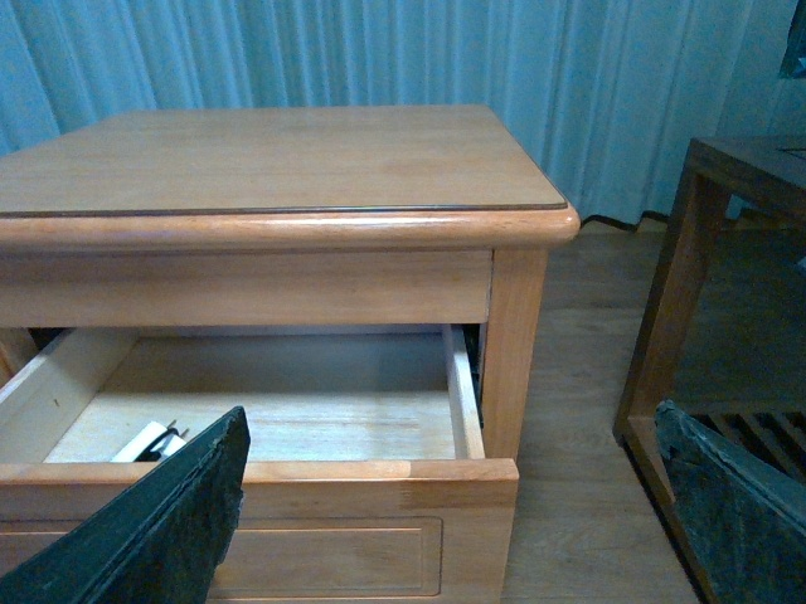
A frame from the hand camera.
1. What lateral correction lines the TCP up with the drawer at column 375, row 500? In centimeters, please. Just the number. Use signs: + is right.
-2.2
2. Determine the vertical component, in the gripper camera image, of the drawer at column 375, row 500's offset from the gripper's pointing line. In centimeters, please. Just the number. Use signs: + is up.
-14.6
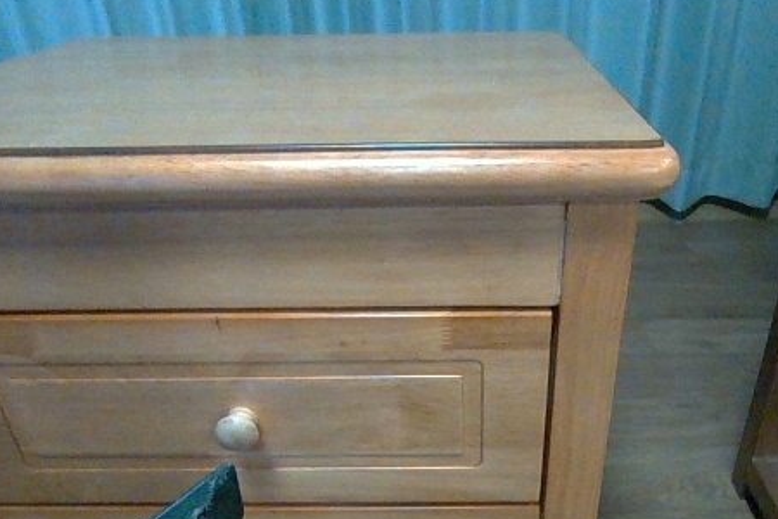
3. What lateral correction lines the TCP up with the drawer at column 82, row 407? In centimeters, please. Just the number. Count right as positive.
-24.1
